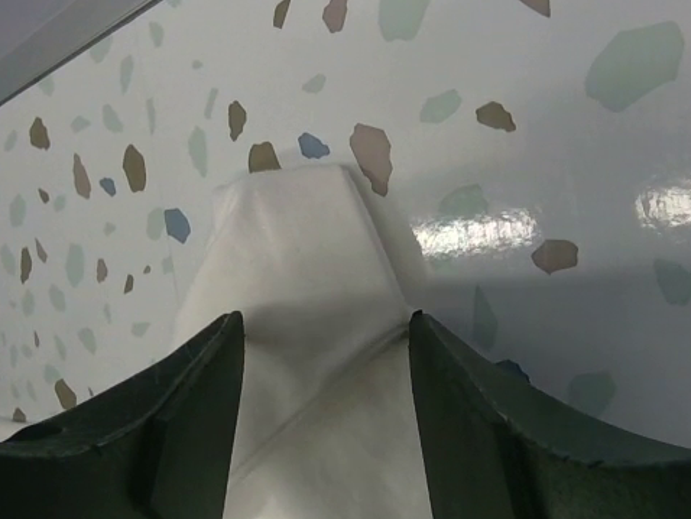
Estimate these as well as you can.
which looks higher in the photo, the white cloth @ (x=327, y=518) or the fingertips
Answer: the fingertips
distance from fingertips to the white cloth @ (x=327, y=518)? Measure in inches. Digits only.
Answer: 2.2
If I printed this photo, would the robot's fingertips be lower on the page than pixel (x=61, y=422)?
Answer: no
